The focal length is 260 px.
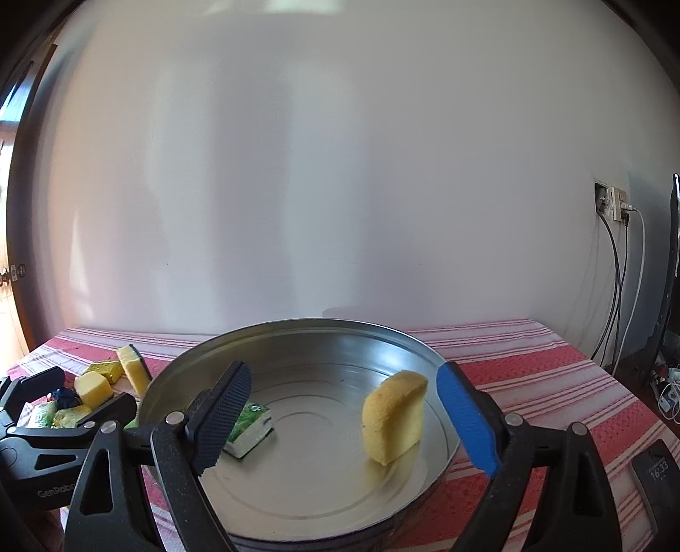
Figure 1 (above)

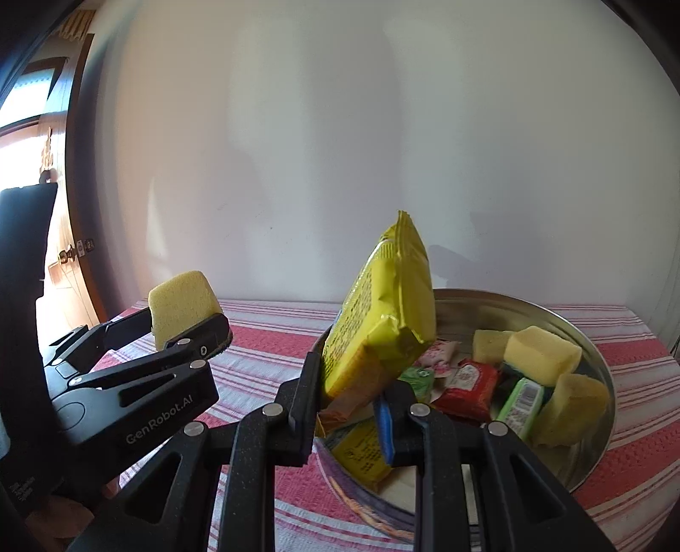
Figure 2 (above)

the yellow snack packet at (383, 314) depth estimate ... 2.6 inches.
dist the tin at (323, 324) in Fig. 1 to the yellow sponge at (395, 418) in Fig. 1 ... 6.6 inches.
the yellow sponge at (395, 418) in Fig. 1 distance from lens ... 6.4 inches.
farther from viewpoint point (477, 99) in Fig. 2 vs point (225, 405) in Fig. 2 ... Point (477, 99) in Fig. 2.
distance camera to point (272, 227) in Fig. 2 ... 15.9 inches.
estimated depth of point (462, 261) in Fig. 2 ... 12.7 inches.
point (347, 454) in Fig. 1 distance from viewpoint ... 7.4 inches.
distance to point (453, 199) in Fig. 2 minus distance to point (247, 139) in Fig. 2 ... -2.4 inches.
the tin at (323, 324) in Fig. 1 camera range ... 12.2 inches.
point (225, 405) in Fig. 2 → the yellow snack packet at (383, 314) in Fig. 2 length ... 7.7 inches.
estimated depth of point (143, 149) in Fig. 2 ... 17.8 inches.
